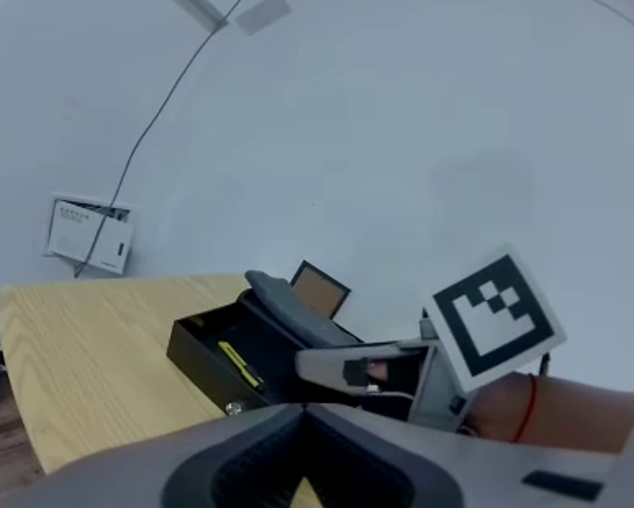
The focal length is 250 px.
[request] Quick one: depth of the box at (202, 348)?
a) 746 mm b) 420 mm c) 1324 mm d) 236 mm
[reply] d
[request] Estimate the camera's range to the point at (100, 171).
a) 647 mm b) 1097 mm
[reply] a
[request] What depth does the camera see the point at (117, 417) at?
a) 46 mm b) 85 mm c) 156 mm
[reply] c
[request] What is the depth value of the point at (185, 389)?
a) 462 mm b) 233 mm
[reply] b
